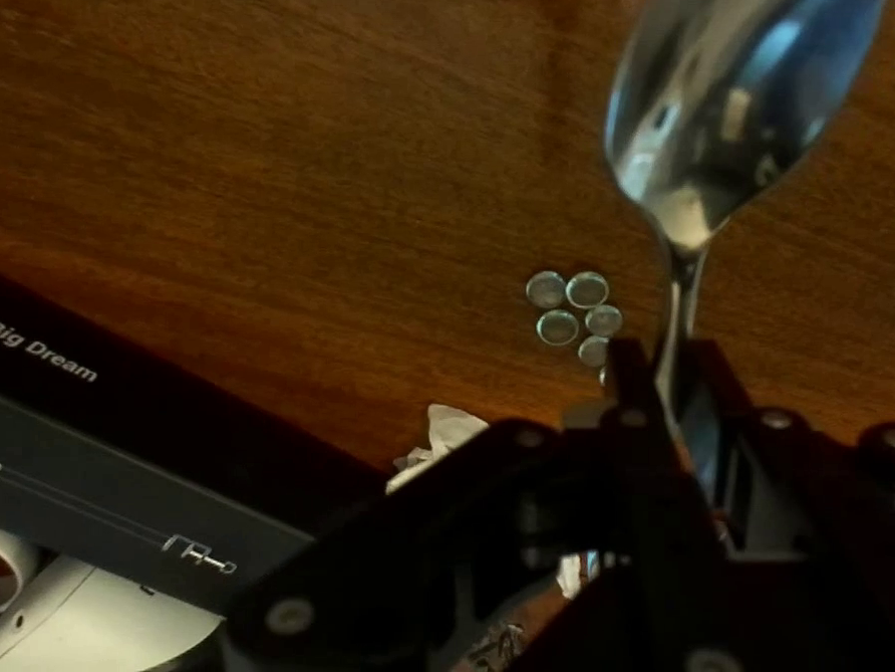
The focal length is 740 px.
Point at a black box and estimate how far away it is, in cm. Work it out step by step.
Position in the image: (49, 371)
Edges: (34, 540), (133, 345)
Apparent size = √((133 - 34)² + (540 - 345)²) = 219 px
Actual size ≈ 10.3 cm
Depth = focal length · actual size / apparent size = 740 · 10.3 / 219 = 34.8 cm
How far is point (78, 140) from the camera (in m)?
0.315
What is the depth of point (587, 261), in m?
0.360
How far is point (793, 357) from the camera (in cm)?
39.8
